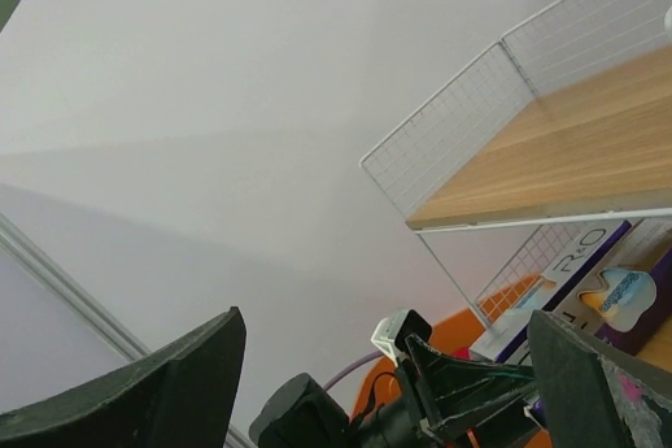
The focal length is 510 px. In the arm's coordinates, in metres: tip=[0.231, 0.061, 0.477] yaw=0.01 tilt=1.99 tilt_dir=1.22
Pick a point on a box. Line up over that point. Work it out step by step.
Box: at (502, 343)
Where the gripper would land: (494, 445)
Gap right in the image ≈ -0.013 m
Gap up in the image ≈ 0.257 m
Image right, in the arm's axes = (cos(yaw), sin(yaw)) = (cos(0.01), sin(0.01)) = (1.000, 0.010)
Image up, in the arm's axes = (-sin(yaw), cos(yaw)) = (-0.010, 1.000)
Move = gap right × image right + gap up × image up = -0.013 × (1.000, 0.010) + 0.257 × (-0.010, 1.000) = (-0.016, 0.257) m
Target = tip + move = (0.231, 0.061) + (-0.016, 0.257) = (0.215, 0.318) m
Distance to move = √((-0.016)² + 0.257²) = 0.257 m
Already lined up (within 0.02 m)? 0.257 ≥ 0.02, so no
